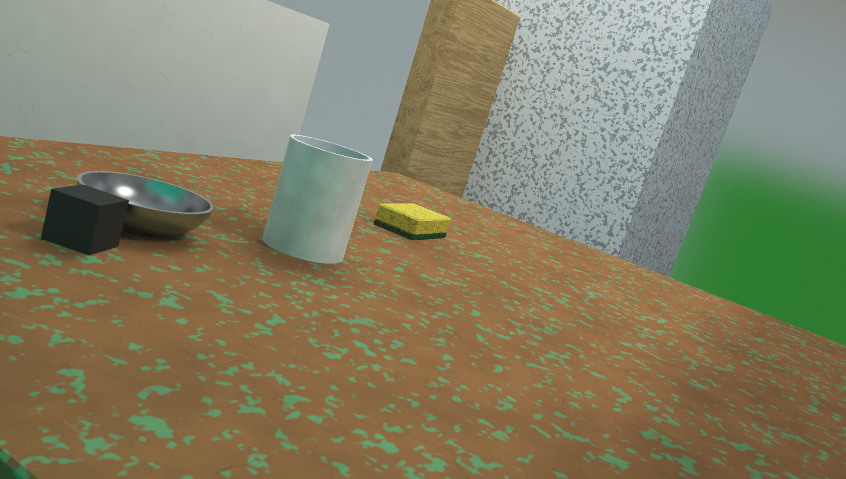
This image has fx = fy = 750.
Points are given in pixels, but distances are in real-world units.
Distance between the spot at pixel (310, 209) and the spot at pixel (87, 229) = 0.189 m
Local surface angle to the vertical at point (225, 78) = 0°
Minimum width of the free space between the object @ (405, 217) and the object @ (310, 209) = 0.158 m
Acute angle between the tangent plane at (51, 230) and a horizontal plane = 90°
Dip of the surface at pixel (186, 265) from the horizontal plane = 0°
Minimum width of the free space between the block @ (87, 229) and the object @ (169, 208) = 0.010 m
